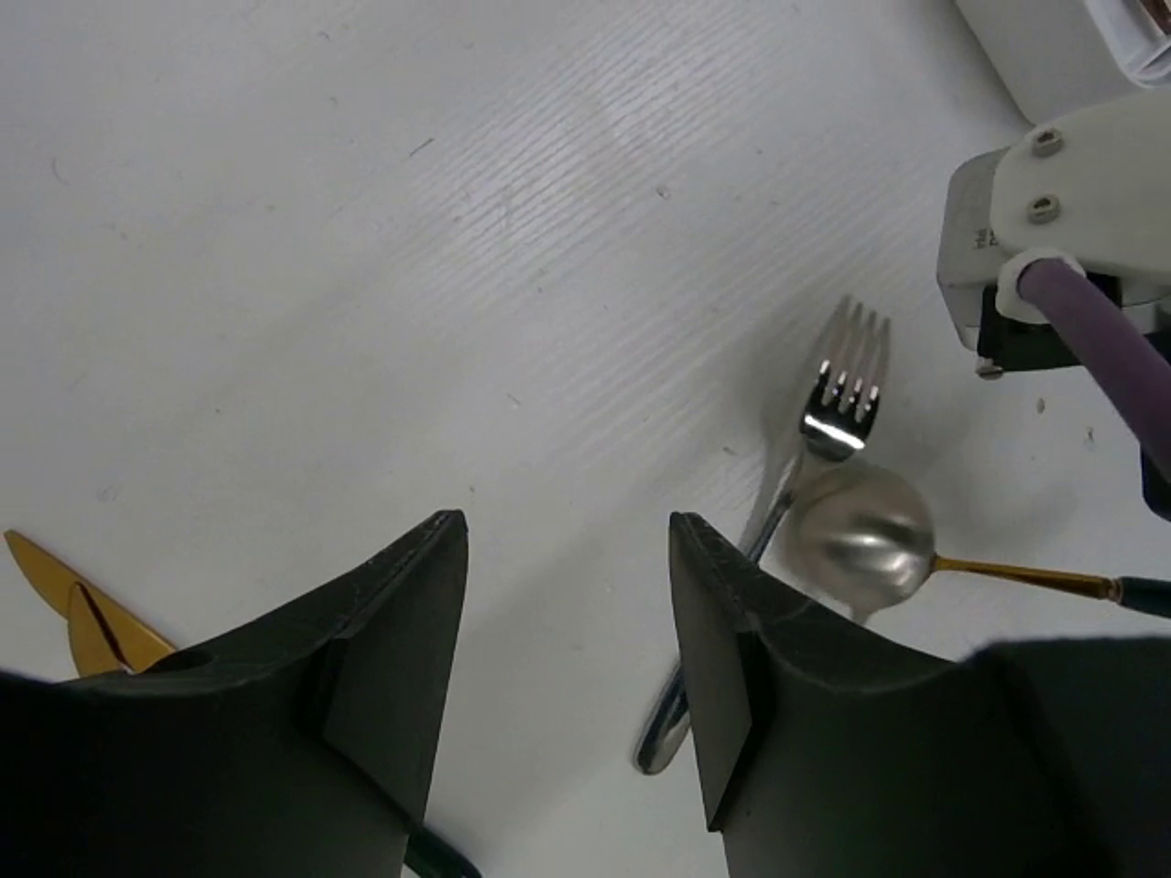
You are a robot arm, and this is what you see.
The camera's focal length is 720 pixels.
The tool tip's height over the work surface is 101 mm.
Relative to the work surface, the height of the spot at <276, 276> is 0 mm.
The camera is 247 mm above the work surface.
